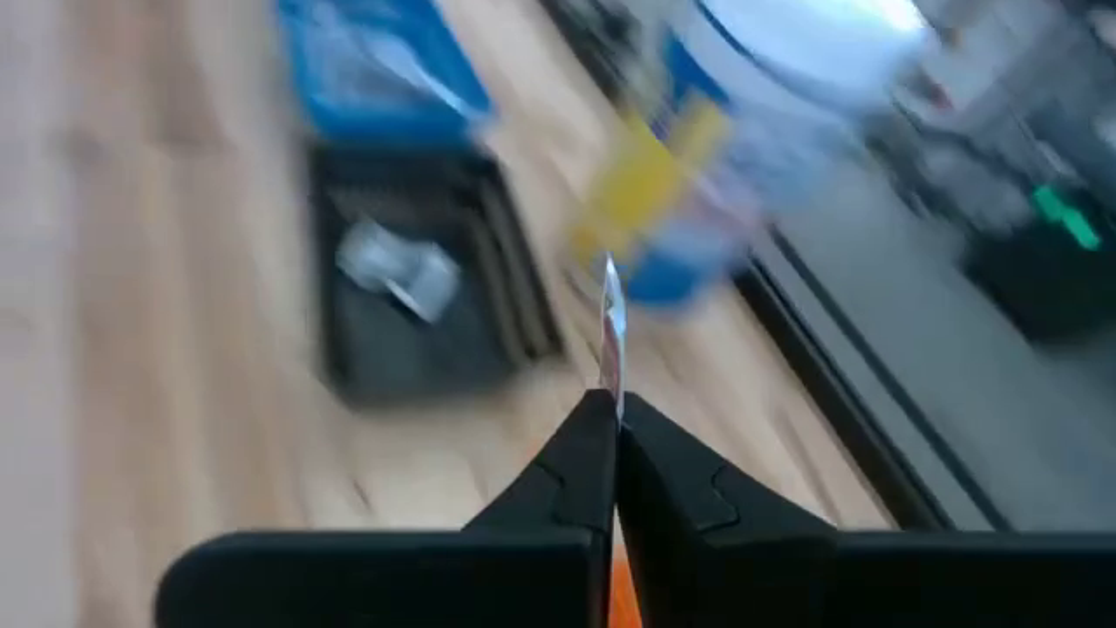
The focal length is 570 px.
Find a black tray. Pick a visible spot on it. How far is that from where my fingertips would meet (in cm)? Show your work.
Where the fingertips would meet: at (613, 413), depth ≈ 10.9 cm
Black tray: at (431, 194), depth ≈ 34.8 cm
Ahead = object depth - fingertip depth = 34.8 - 10.9 = 23.9 cm
Right of the fingertips ≈ -8.9 cm
Down from the fingertips ≈ -9.4 cm
Distance = √(ahead² + right² + down²) = √(23.9² + (-8.9)² + (-9.4)²) = 27.2 cm
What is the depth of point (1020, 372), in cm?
202.1
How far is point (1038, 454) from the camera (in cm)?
178.9
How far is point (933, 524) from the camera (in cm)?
34.3
